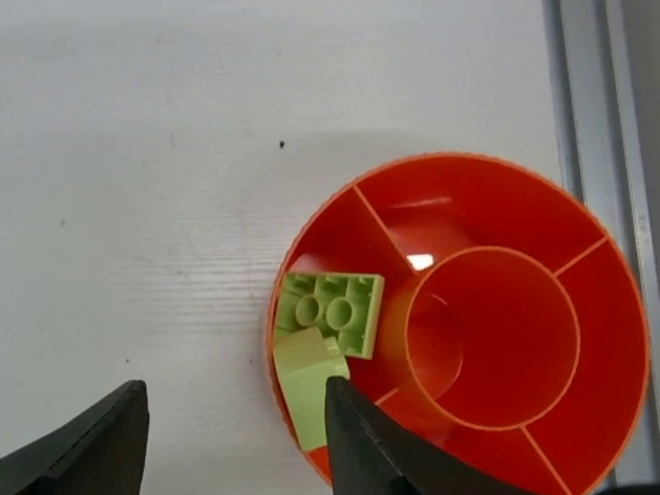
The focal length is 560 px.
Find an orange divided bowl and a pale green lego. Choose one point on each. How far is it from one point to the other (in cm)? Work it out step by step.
Orange divided bowl: at (511, 360), depth: about 23.6 cm
Pale green lego: at (307, 357), depth: about 19.5 cm
Difference across the image: about 9.0 cm
Depth difference = 23.6 - 19.5 = 4.1 cm
Total distance = sqrt(difference across the image^2 + depth difference^2) = sqrt(9.0^2 + 4.1^2) = 9.9 cm
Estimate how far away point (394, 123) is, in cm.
32.0
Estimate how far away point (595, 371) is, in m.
0.23
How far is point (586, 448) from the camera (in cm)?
22.2
